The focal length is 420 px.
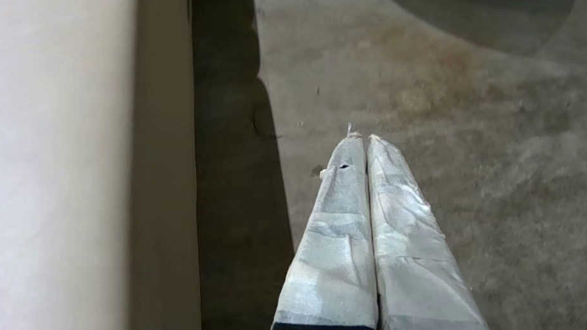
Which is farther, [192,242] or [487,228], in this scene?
[487,228]

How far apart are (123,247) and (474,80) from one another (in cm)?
81.8

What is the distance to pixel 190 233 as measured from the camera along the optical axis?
0.55 metres

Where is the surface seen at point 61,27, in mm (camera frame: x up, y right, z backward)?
(131, -220, -412)

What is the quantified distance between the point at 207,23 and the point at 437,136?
24.10 inches

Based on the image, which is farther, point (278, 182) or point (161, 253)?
point (278, 182)

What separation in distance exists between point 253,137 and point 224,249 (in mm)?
239

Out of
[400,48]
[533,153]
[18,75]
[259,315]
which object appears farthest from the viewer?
[400,48]

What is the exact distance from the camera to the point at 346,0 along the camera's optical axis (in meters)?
1.04

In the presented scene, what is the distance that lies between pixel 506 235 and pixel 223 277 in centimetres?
51.0

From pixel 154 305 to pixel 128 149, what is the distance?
0.13 m

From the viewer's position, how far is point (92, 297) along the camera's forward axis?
0.29 meters

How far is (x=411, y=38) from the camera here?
37.92 inches

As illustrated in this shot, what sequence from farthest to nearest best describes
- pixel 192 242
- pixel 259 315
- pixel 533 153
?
pixel 533 153, pixel 259 315, pixel 192 242

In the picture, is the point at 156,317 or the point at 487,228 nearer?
the point at 156,317

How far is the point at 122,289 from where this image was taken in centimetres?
30.4

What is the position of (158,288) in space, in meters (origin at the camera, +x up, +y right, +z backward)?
(-0.107, -0.116, -0.364)

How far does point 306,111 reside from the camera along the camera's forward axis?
88.3 centimetres

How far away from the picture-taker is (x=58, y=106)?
1.197ft

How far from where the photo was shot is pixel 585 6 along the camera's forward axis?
0.98 meters

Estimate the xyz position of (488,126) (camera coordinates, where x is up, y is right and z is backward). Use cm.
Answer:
(7.9, 40.5, -82.9)

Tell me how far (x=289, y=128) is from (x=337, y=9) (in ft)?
1.22

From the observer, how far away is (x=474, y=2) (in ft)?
3.31
